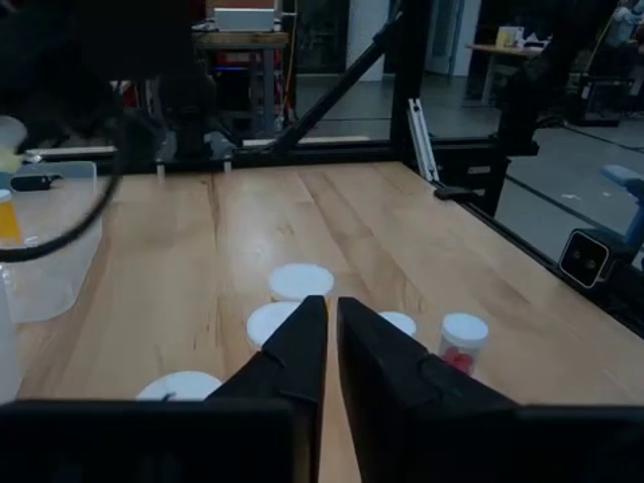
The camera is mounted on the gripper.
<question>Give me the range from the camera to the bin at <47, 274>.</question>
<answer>about 15.9 inches</answer>
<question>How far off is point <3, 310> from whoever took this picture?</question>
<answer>about 11.0 inches</answer>
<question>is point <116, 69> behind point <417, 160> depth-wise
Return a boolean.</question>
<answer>false</answer>
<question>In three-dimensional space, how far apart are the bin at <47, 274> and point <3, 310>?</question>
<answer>about 5.3 inches</answer>
